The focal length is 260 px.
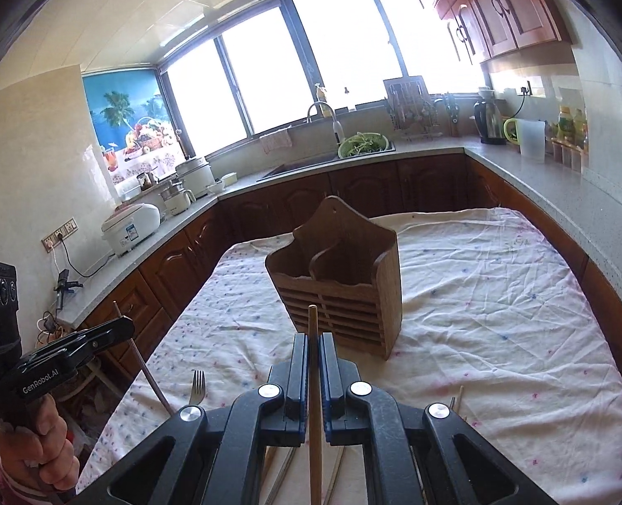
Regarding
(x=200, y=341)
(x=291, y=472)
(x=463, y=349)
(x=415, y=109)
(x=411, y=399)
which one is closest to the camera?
(x=291, y=472)

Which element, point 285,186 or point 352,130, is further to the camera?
point 352,130

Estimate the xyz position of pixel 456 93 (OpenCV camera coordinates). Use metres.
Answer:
(0.996, -1.133, 1.304)

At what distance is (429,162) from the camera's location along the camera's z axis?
1.085m

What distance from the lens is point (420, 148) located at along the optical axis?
1.110m

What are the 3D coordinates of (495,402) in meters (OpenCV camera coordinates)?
(0.196, 0.152, 0.180)

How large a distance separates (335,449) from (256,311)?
0.291 metres

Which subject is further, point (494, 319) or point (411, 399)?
point (494, 319)

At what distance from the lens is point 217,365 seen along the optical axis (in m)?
0.350

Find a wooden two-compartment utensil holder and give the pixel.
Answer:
(340,280)

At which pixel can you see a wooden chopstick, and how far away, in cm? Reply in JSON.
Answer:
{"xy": [313, 321], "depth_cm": 13.2}

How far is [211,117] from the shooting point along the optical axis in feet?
6.394

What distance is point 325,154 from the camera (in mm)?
1651

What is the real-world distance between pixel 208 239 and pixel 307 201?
0.603 m

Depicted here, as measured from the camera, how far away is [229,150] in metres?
1.915

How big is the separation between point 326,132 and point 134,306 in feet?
5.080

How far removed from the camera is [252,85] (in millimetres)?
1750

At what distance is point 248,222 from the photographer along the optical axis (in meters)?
1.535

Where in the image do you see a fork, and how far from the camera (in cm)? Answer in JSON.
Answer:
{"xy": [197, 386], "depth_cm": 31.8}

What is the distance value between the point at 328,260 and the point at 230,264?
1.456 feet
